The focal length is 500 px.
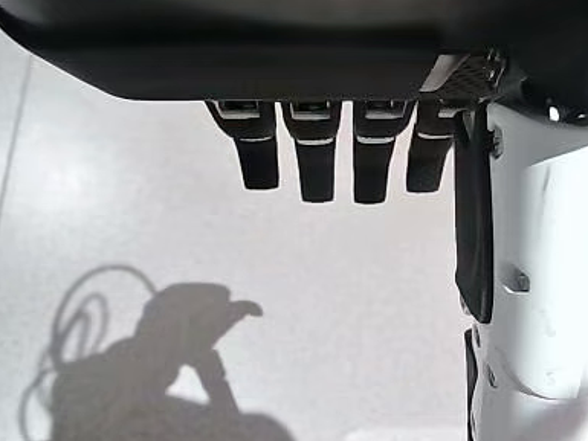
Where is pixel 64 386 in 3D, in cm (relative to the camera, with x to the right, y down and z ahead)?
(-22.9, 16.9, 52.8)

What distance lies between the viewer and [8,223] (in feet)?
1.875

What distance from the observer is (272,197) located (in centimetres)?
67.1

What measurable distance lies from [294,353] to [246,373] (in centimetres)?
6.0

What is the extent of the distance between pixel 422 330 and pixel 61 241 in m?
0.449

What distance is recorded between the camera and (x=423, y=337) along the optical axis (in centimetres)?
65.1

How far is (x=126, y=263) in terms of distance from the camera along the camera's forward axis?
0.588 meters

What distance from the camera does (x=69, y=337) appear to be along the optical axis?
54.5 centimetres

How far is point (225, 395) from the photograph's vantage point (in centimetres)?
56.1

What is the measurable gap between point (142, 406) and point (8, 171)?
298mm

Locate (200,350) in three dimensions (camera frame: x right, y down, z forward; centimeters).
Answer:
(-10.3, 14.7, 57.3)

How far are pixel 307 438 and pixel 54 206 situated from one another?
1.268ft

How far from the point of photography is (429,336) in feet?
2.144

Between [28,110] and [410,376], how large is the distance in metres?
0.562

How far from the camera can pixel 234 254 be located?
0.626 metres

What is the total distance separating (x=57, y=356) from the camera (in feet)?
1.758

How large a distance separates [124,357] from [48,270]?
0.124 meters

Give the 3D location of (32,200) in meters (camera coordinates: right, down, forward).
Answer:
(-0.285, -0.021, 0.588)
